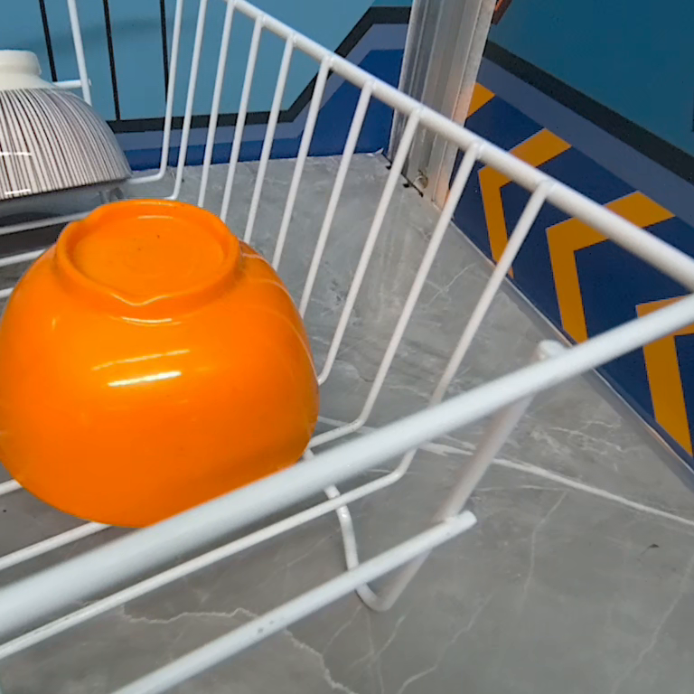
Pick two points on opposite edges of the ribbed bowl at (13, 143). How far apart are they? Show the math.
Actual size ≈ 6.4 cm
Edge pixels: (0, 49), (26, 196)
Size in the image = √((26 − 0)² + (196 − 49)²) = 149 px
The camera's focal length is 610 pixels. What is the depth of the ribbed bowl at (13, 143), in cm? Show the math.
Distance = focal length × actual size ÷ size in the image = 610 × 6.4 ÷ 149 = 26.2 cm
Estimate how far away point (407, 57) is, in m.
0.450
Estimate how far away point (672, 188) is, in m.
0.311
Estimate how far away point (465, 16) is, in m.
0.418
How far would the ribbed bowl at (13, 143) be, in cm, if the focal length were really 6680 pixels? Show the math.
Distance = focal length × actual size ÷ size in the image = 6680 × 6.4 ÷ 149 = 286.9 cm
